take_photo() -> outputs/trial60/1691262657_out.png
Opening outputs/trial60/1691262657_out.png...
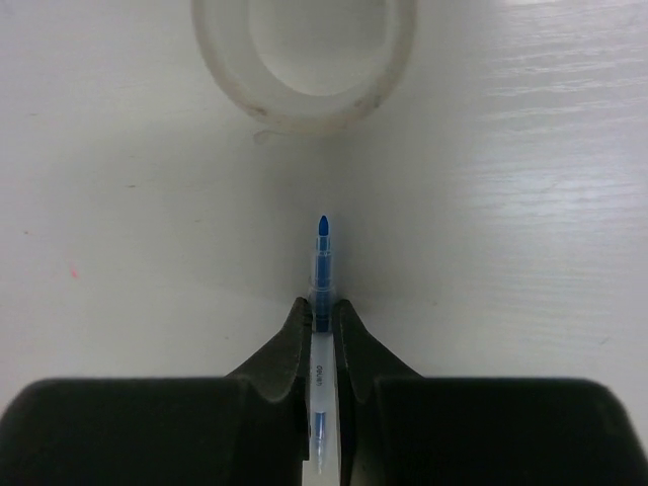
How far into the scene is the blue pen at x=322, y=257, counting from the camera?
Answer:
13.4 cm
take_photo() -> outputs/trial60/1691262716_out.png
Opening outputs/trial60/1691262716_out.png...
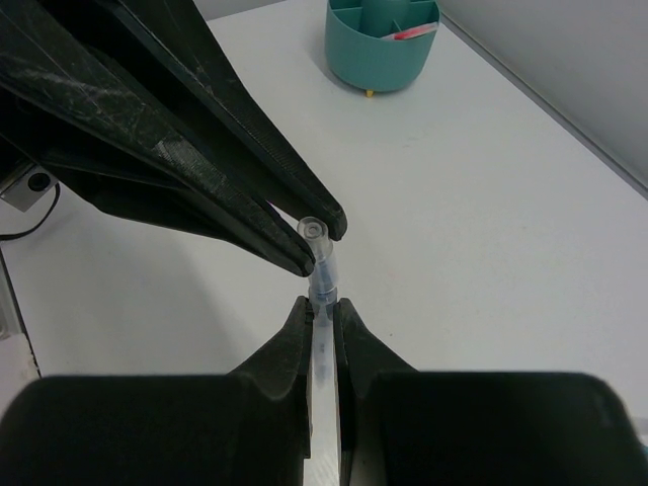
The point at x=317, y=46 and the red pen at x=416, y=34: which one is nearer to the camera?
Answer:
The red pen at x=416, y=34
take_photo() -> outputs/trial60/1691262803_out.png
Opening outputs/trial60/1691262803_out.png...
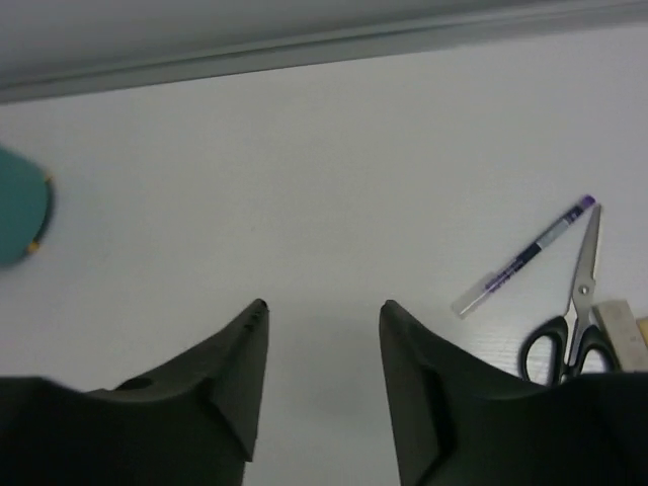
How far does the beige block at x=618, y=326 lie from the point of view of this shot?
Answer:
28.4 cm
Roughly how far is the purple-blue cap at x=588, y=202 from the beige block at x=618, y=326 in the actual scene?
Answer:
9.9 cm
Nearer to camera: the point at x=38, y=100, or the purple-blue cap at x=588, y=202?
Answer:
The purple-blue cap at x=588, y=202
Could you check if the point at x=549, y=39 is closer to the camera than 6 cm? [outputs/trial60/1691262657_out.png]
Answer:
No
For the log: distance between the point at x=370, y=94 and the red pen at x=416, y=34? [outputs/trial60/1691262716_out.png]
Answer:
10.5 cm
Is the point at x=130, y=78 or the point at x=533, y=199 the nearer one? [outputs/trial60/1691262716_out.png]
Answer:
The point at x=130, y=78
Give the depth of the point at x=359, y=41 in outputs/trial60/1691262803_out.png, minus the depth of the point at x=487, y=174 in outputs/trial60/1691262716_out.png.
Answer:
-7.3 cm
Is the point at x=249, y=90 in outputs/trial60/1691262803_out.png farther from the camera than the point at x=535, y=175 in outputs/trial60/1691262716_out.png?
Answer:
No
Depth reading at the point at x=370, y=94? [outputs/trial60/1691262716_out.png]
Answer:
55.5 cm
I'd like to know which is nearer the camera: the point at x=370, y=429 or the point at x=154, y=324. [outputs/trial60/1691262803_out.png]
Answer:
The point at x=370, y=429
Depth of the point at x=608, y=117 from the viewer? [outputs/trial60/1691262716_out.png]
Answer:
57.5 cm
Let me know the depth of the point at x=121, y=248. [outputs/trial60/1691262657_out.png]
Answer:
15.5 cm
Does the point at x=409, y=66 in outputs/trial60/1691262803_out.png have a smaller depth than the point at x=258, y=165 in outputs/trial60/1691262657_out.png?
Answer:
No
